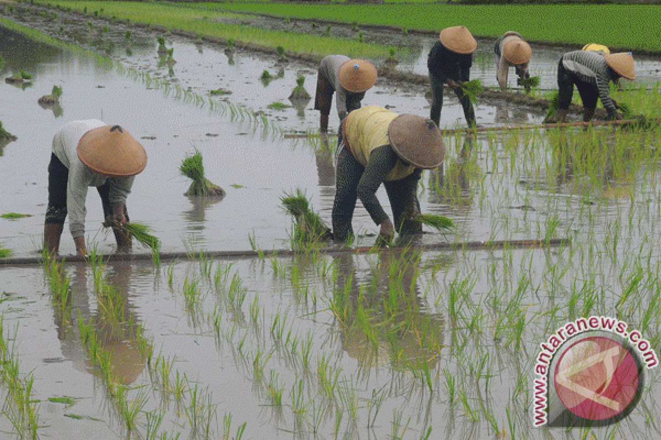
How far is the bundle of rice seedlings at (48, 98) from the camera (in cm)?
2071.9
